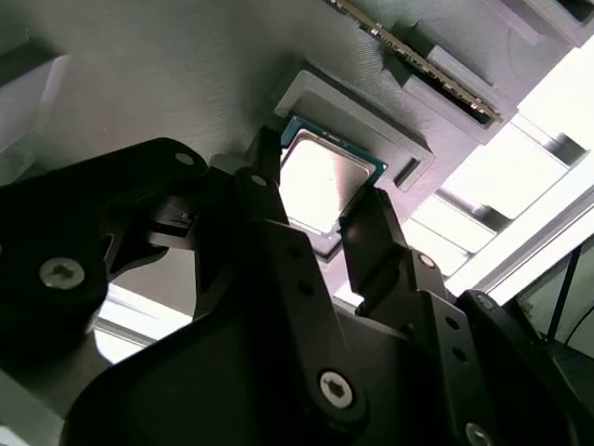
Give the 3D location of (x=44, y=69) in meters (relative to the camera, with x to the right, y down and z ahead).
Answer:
(-0.083, -0.050, 0.136)

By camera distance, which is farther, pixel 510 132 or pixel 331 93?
pixel 510 132

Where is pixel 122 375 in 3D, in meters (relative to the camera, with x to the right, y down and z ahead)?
(-0.025, 0.022, 0.060)

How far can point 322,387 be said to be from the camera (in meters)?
0.06

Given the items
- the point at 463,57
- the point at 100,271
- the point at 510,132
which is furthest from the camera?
the point at 510,132

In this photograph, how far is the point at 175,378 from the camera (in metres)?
0.06

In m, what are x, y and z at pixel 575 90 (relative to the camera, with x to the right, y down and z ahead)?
(0.104, -0.049, 0.159)

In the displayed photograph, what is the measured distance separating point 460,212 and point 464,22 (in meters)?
0.08

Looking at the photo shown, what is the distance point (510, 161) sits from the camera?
176 millimetres

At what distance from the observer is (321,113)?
0.14 metres

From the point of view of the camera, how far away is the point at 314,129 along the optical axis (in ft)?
0.46

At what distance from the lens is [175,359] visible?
6.5 centimetres

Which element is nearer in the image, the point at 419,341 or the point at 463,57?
the point at 419,341

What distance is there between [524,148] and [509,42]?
0.05 meters

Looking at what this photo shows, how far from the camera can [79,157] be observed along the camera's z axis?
16.3cm

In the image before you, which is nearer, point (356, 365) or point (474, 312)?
point (356, 365)

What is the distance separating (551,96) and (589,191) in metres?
0.05

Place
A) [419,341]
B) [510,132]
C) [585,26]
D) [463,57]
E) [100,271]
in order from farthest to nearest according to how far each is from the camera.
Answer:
[510,132]
[463,57]
[585,26]
[419,341]
[100,271]

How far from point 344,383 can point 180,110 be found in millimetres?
119

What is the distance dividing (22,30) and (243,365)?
13.6 cm

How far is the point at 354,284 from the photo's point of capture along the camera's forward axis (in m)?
0.14

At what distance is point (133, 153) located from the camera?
10.0 centimetres

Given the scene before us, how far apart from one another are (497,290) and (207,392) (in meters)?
0.19
